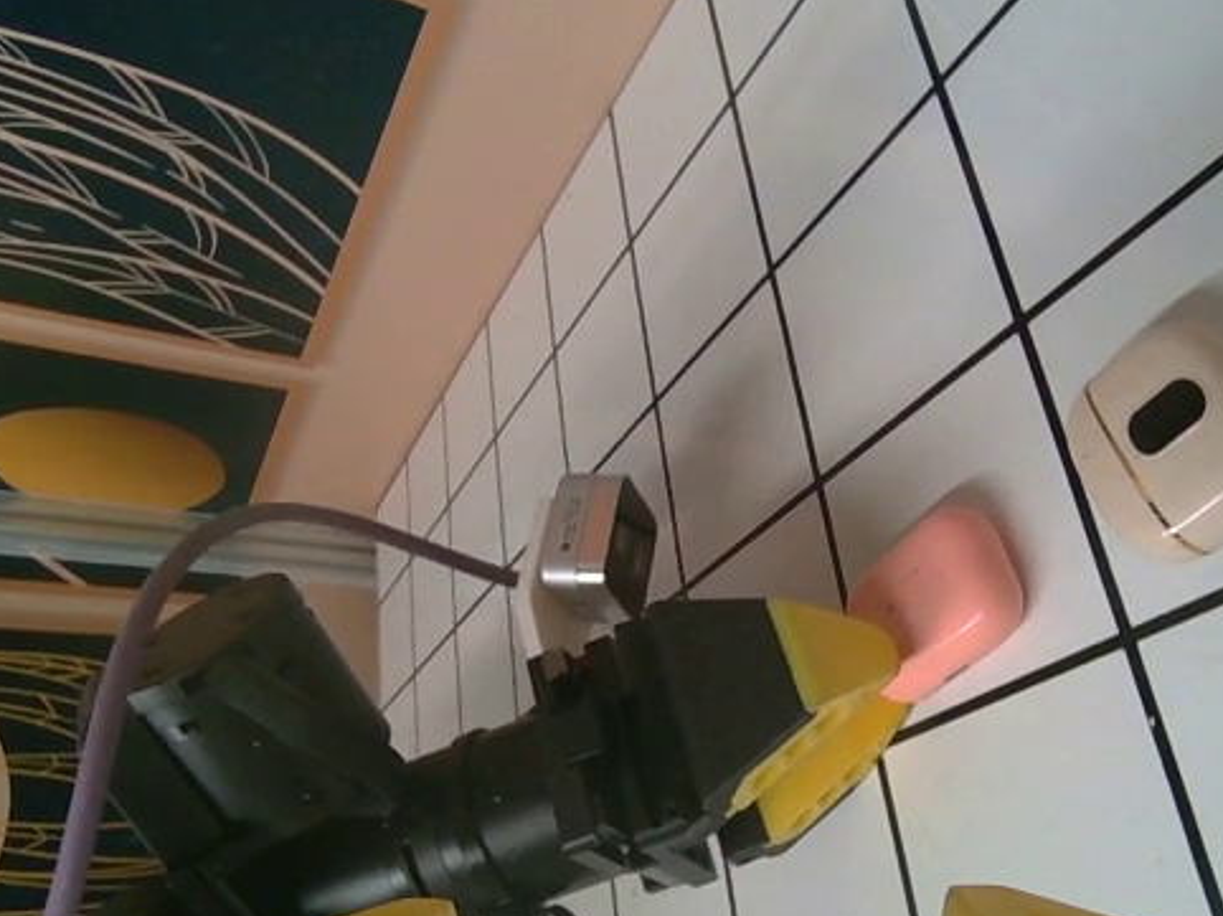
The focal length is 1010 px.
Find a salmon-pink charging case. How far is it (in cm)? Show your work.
Pixel: (942, 589)
Opposite edges: (894, 548), (975, 662)
Apparent size = √((975 - 894)² + (662 - 548)²) = 140 px
Physical size ≈ 4.0 cm
Depth = focal length · physical size / apparent size = 1010 · 4.0 / 140 = 28.9 cm
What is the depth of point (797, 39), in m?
0.41
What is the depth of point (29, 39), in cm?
48.8
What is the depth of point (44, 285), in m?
0.64
